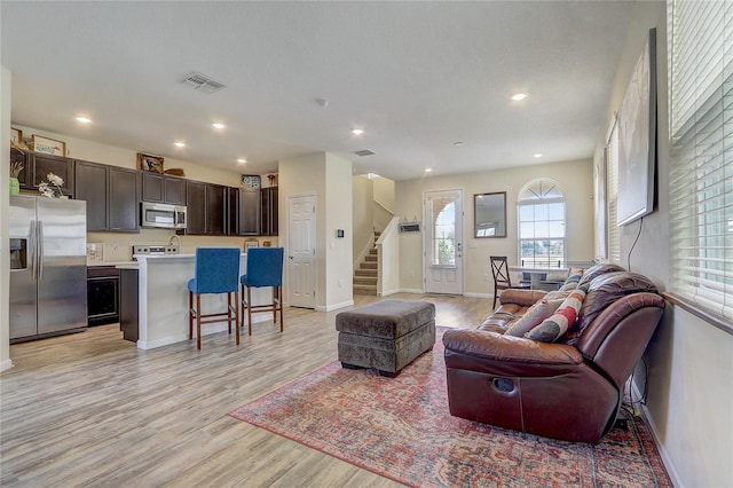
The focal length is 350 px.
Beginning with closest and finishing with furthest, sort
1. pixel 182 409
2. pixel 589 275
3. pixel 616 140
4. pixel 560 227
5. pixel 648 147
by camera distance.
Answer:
pixel 648 147, pixel 182 409, pixel 589 275, pixel 616 140, pixel 560 227

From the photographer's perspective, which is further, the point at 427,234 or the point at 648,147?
the point at 427,234

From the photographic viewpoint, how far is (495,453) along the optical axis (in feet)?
5.99

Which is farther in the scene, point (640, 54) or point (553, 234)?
point (553, 234)

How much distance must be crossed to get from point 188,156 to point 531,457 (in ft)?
21.1

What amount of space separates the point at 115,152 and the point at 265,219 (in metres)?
2.67

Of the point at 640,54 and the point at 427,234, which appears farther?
the point at 427,234

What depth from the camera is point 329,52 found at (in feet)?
9.33

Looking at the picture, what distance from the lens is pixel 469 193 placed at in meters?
7.52

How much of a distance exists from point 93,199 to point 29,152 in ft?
2.84

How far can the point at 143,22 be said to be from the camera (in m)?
2.46

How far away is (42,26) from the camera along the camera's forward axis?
99.3 inches

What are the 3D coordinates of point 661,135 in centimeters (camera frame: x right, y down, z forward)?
(156, -57, 185)

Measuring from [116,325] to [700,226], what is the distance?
611 centimetres

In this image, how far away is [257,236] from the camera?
24.0 feet

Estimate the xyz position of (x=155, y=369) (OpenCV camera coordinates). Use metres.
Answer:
(-1.87, 1.11, 3.09)

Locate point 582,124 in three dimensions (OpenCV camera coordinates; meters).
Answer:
(2.83, -1.57, 4.57)

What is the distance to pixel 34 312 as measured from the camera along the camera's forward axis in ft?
13.4

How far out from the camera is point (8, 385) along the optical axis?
2.78 metres

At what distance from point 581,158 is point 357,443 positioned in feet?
21.5

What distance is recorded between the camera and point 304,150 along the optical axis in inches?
228

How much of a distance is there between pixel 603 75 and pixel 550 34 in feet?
3.35

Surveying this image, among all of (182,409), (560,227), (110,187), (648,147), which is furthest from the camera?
(560,227)
